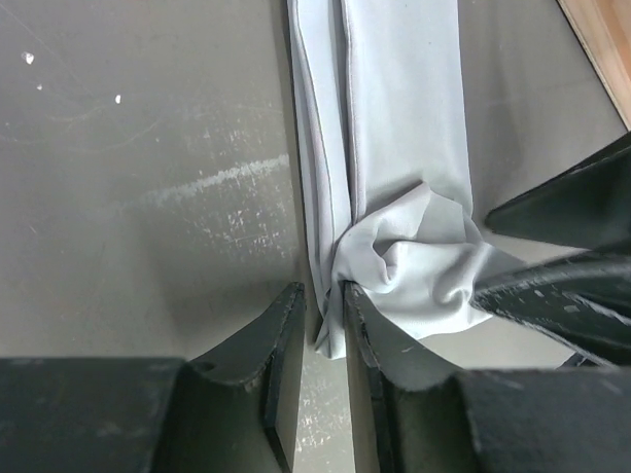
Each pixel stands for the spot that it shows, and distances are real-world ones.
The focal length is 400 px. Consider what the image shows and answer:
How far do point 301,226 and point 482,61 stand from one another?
12.2 centimetres

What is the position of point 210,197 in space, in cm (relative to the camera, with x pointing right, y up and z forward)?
(-3.4, 1.3, 13.1)

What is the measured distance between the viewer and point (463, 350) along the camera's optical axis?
0.694 ft

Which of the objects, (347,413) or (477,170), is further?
(477,170)

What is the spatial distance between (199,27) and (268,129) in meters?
0.04

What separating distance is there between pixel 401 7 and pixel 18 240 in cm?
15.1

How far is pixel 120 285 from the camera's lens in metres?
0.12

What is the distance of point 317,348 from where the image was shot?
16.1cm

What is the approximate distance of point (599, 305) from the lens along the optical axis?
0.464 ft

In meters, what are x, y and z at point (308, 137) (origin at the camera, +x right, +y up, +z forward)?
(-0.003, 0.035, 0.142)

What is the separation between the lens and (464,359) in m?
0.21

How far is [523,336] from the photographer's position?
0.788ft

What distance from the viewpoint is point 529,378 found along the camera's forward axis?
0.03 metres

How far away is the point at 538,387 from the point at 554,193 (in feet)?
0.55

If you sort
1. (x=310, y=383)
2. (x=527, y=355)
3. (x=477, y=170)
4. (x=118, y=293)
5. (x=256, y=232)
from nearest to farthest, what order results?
(x=118, y=293)
(x=256, y=232)
(x=310, y=383)
(x=477, y=170)
(x=527, y=355)

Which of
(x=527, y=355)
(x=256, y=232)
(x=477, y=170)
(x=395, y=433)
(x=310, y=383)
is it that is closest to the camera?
(x=395, y=433)

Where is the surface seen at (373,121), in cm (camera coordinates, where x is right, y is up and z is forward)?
(2.2, 4.3, 15.0)

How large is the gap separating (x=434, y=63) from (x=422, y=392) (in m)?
0.16

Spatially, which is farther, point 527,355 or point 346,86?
point 527,355

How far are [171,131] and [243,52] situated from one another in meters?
0.04

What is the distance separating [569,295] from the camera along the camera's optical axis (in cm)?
14.5

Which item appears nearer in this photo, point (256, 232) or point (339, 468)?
point (256, 232)

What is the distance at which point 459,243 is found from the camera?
0.564ft
